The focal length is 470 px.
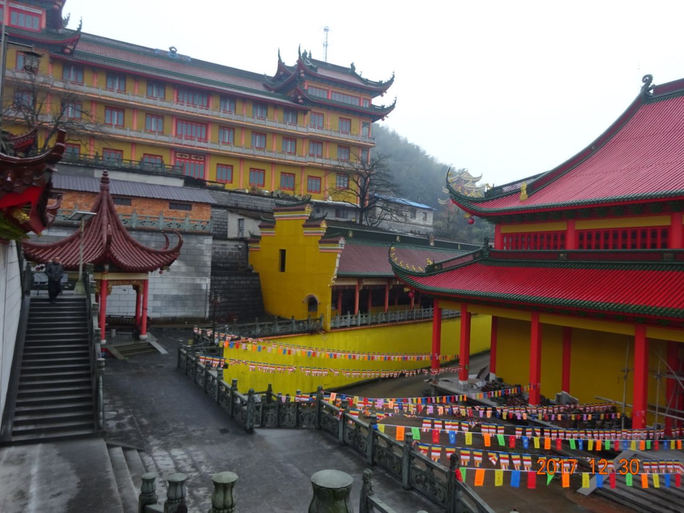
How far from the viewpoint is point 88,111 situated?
40.3 metres

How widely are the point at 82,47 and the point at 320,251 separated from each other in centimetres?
3436

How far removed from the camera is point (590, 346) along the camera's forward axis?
16.8m

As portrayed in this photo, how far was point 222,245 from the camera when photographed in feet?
108

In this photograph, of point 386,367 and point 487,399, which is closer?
point 487,399

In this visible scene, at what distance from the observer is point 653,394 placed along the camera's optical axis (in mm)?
14789

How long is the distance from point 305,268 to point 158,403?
1376 centimetres

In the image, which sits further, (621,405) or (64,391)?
(621,405)

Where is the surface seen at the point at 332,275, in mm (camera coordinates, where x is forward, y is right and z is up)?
(25234, -531, -1019)

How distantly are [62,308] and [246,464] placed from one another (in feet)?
27.5

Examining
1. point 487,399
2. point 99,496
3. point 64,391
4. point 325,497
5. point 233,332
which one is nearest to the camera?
point 325,497

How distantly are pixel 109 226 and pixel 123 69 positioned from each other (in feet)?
88.2

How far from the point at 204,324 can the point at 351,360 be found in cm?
857

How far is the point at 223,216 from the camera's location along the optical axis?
119 ft

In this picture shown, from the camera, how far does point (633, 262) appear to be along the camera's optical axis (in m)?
15.0

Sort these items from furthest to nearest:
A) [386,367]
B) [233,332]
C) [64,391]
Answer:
[386,367], [233,332], [64,391]

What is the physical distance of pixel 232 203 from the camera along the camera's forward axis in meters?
41.3

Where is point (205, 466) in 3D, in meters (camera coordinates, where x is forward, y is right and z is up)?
(10.16, -2.95, -4.54)

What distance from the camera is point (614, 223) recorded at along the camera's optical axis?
52.2ft

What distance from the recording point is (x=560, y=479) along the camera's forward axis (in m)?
13.6

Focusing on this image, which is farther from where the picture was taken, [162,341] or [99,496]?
[162,341]

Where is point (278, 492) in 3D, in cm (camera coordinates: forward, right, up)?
(902, -123, -454)

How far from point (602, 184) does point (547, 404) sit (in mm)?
8242
